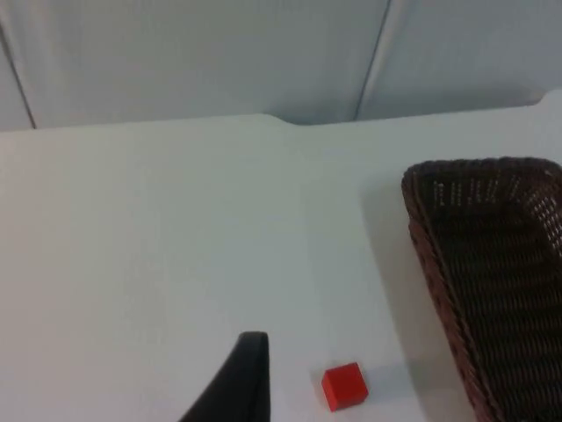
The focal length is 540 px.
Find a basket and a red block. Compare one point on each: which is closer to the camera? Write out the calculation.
Basket: at (486, 215), depth ≈ 60.1 cm
Red block: at (344, 386), depth ≈ 45.5 cm
Compare the depths: 45.5 < 60.1
Closer to the camera: red block
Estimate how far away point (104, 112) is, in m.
0.625
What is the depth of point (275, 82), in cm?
64.7
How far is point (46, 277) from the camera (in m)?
0.516
